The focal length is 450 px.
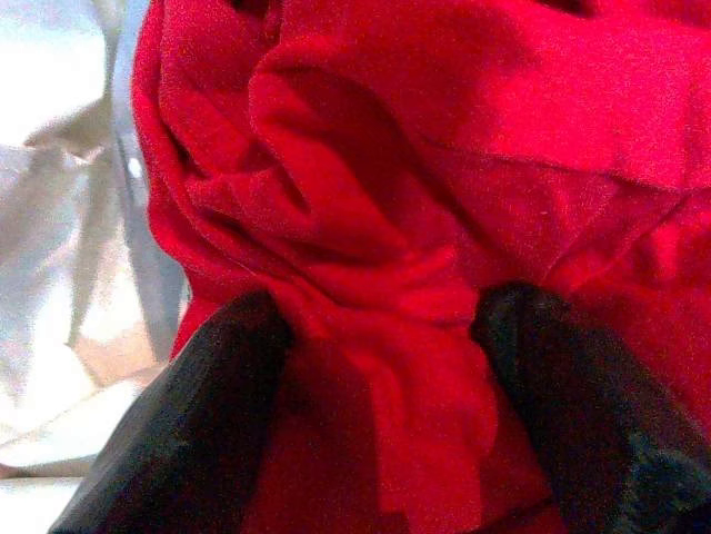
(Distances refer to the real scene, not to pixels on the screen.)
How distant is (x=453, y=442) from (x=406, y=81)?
66 millimetres

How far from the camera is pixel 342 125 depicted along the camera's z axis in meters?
0.08

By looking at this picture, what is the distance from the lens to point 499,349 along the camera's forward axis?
93 mm

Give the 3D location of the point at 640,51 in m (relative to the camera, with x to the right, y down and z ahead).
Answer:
(0.047, -0.036, 0.075)

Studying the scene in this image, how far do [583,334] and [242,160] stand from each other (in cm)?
7.0

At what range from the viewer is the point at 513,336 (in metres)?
0.09

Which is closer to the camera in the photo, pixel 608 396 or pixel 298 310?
pixel 608 396

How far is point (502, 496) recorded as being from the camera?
8.3cm

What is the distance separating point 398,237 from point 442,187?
0.01 meters

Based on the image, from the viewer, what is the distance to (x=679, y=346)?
8.7 centimetres

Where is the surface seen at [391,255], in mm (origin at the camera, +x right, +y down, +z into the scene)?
(7, -2, 92)

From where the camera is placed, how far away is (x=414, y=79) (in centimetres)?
7.1

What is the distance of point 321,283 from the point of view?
0.09 metres

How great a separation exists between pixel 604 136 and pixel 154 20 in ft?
0.29

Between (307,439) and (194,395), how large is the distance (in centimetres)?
3.0

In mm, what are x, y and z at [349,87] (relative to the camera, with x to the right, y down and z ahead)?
(-2, -29, 74)

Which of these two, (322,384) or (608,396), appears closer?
(608,396)

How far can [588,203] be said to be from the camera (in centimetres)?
8.2

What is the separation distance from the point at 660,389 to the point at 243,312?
6.8cm

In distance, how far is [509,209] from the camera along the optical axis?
0.08 meters

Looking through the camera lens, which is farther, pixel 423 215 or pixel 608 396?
pixel 423 215
